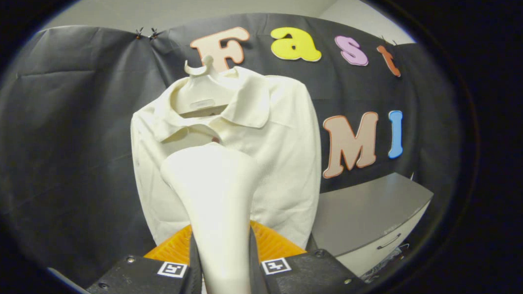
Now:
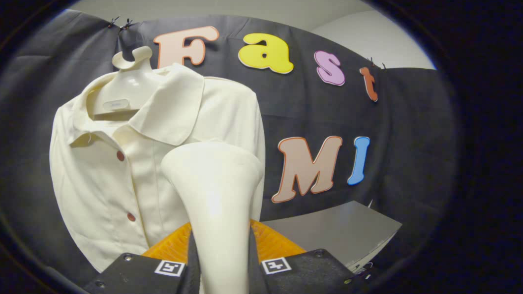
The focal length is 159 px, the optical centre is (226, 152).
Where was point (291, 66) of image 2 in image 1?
[319, 53]
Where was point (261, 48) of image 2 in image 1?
[289, 41]
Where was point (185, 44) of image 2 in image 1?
[222, 46]
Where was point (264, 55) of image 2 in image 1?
[293, 47]
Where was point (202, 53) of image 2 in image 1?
[241, 52]
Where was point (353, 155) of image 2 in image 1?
[389, 128]
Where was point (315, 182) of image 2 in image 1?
[359, 157]
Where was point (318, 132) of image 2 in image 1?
[355, 109]
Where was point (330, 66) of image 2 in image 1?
[352, 48]
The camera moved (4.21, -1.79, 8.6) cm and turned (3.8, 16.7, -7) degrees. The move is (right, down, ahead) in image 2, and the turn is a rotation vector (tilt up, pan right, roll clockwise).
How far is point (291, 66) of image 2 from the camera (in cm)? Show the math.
In image 1: (319, 53)
Lens distortion: too large to triangulate
Depth by eye ~ 50.1 cm
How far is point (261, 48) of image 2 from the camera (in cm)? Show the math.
In image 1: (289, 41)
Lens distortion: too large to triangulate
Depth by eye ~ 48.2 cm
